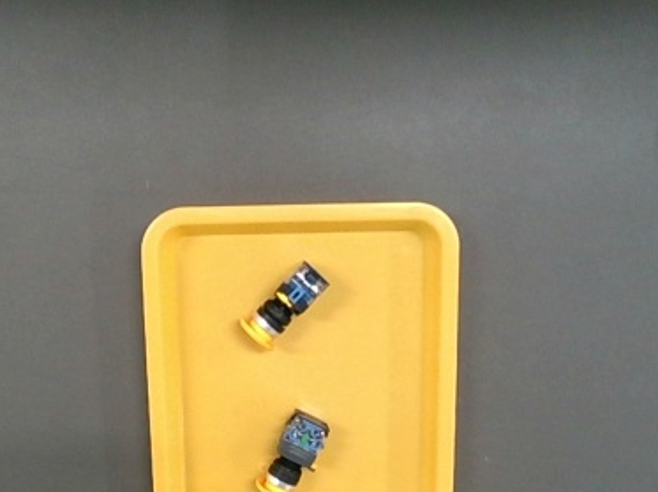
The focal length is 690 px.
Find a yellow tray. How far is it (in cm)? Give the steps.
Position in the image: (369, 360)
Edges: (149, 390), (454, 390)
Span in pixels = 454 − 149 = 305 px
Actual span ≈ 26.5 cm
Distance from the camera = focal length × actual span ÷ span in pixels = 690 × 26.5 ÷ 305 = 60.0 cm
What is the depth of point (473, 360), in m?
0.607
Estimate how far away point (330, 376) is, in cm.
61.4
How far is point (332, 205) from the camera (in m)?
0.567
